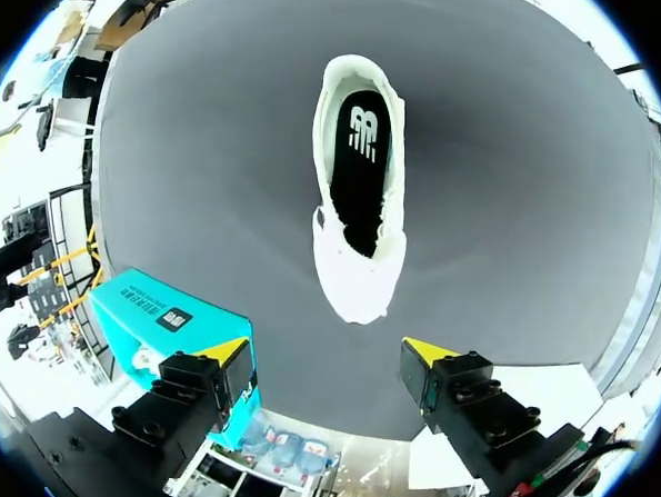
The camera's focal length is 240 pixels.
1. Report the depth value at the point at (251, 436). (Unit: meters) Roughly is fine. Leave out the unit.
1.56
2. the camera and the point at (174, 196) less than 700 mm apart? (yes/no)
Yes.
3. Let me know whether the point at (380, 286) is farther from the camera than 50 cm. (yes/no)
No.
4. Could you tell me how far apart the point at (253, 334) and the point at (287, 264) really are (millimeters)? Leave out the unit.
169
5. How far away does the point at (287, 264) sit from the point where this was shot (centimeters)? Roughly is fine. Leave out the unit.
34
